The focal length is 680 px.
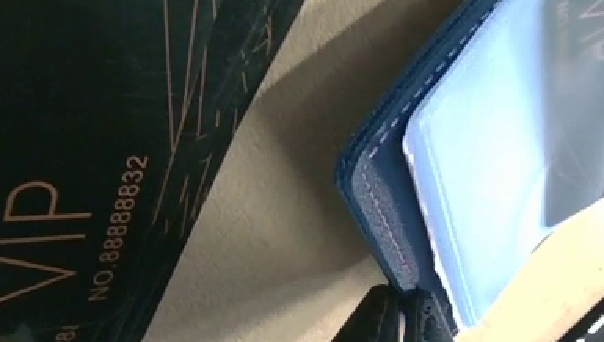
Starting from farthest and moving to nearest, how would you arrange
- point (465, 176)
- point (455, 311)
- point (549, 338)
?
point (549, 338) > point (455, 311) > point (465, 176)

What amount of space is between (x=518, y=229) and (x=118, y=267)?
9.0 cm

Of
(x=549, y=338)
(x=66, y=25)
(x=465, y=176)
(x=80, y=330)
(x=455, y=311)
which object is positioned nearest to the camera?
(x=66, y=25)

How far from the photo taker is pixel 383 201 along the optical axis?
116mm

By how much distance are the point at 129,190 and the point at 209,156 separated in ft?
0.047

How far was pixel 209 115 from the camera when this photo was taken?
9.6cm

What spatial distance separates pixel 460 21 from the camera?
11.1cm

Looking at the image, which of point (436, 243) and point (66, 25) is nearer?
point (66, 25)

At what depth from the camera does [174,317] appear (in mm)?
133

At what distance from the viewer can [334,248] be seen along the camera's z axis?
0.147 metres

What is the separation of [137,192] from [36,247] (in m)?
0.014

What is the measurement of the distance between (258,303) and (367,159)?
5.0 centimetres

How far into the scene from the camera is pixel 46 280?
9.6cm

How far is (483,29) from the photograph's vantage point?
110 millimetres

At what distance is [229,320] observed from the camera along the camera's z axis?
0.469 feet

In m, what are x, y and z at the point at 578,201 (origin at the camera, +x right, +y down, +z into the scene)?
(0.069, 0.008, 0.159)

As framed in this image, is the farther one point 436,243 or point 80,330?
point 436,243

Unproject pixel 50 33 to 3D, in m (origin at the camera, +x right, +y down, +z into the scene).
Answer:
(-0.026, -0.014, 0.077)

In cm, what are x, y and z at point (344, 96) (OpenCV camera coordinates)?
(0.8, -1.3, 12.1)

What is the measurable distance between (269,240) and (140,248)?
0.036 metres

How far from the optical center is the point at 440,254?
133mm

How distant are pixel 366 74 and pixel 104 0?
0.177ft

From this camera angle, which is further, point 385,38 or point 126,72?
point 385,38
